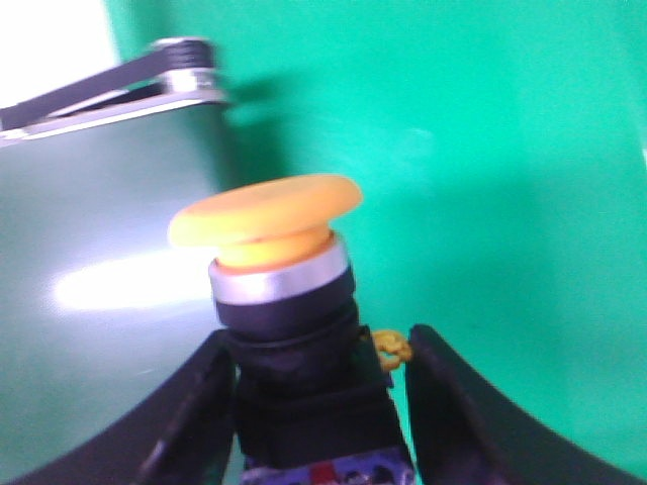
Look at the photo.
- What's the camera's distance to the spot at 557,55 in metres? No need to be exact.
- Its depth is about 0.25 m.
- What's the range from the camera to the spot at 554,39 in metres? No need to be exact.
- It's roughly 0.25 m from the lens.
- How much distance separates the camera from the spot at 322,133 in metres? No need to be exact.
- 0.26 m.
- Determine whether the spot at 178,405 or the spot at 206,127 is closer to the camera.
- The spot at 178,405.
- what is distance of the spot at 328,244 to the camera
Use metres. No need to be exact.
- 0.10 m or so.
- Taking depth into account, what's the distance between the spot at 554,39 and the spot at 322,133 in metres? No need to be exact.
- roughly 0.12 m
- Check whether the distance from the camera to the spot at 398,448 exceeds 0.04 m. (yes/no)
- Yes.
